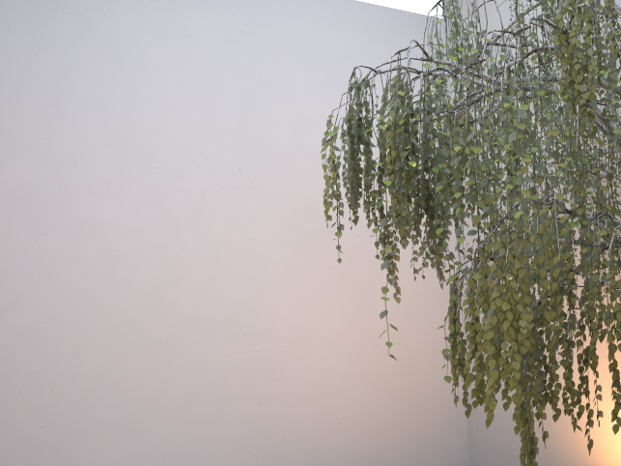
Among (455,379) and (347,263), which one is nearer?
(455,379)

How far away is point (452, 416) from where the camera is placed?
499 cm

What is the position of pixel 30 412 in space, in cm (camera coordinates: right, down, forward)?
(-117, 80, 423)

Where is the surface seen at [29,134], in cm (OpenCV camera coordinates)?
(-123, -45, 442)

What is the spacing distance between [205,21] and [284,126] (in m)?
0.67

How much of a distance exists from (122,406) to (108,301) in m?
0.51

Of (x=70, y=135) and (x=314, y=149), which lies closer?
(x=70, y=135)

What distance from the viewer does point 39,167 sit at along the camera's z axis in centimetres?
441

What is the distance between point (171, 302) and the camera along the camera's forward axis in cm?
452

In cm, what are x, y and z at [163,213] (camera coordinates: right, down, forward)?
(-70, -10, 458)

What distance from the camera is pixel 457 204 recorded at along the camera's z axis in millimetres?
2413

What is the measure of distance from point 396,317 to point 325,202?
2.23 meters

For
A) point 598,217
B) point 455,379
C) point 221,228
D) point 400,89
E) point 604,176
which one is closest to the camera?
point 598,217

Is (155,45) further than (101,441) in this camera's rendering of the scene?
Yes

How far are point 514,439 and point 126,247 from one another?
227 centimetres

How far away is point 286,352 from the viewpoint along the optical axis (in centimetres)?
468

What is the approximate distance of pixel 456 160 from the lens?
2408 mm

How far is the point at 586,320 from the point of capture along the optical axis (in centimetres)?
210

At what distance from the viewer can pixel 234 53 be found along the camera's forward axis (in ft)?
15.9

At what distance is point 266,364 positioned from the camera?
4637 mm

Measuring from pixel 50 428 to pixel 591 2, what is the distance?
10.4ft

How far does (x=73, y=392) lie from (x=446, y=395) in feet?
6.47

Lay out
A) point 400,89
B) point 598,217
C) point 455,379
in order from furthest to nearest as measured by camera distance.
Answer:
point 400,89, point 455,379, point 598,217
